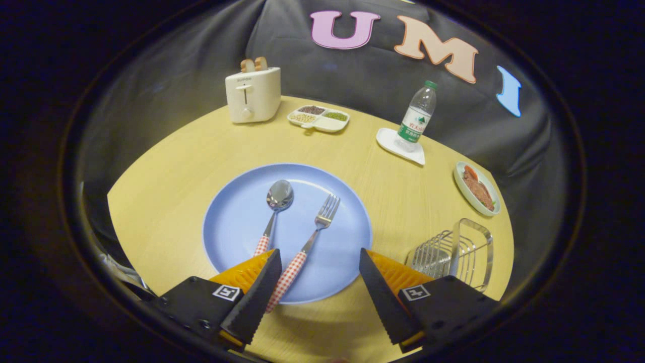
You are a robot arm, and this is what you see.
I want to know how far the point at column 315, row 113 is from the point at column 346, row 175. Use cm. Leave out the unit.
27.6
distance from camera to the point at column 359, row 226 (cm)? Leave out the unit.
20.7
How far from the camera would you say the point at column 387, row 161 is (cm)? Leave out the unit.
34.7
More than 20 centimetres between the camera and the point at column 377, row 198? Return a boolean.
true
